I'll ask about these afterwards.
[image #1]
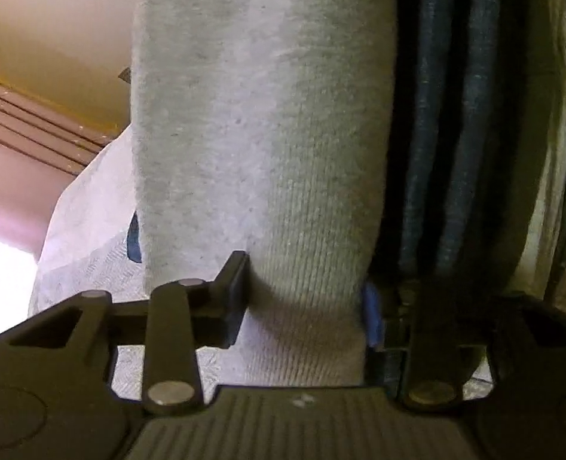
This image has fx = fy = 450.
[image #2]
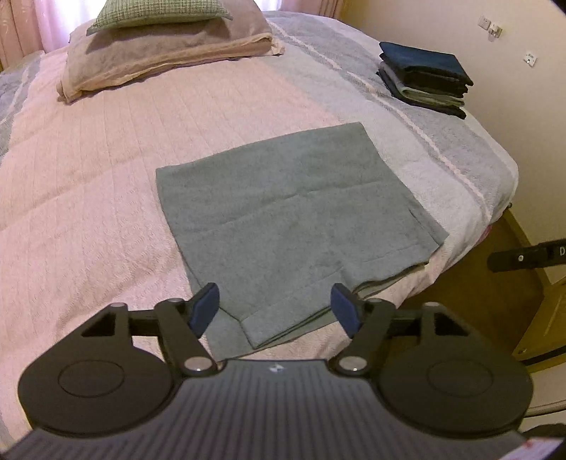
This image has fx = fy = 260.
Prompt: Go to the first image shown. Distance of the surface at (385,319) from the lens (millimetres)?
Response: roughly 106mm

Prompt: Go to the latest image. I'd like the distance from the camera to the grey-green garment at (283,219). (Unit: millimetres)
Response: roughly 429mm

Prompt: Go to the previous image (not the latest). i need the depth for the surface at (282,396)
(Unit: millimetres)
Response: roughly 68mm

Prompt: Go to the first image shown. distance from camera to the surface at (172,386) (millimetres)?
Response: roughly 72mm

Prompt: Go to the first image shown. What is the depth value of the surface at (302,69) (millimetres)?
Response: roughly 112mm

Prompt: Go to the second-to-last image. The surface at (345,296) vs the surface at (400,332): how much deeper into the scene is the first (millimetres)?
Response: roughly 22mm

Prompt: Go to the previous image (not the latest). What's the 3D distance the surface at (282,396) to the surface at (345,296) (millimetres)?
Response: roughly 61mm

